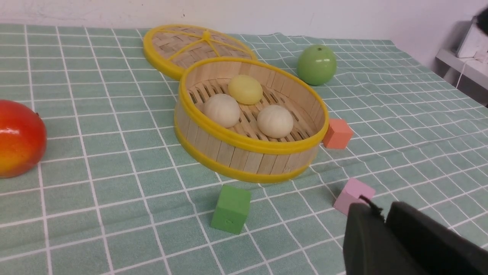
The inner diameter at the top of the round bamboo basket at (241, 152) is 0.21 m.
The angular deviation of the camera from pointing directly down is 53°.
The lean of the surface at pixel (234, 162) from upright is 0°.
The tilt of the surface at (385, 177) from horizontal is 0°.
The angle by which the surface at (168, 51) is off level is 12°.
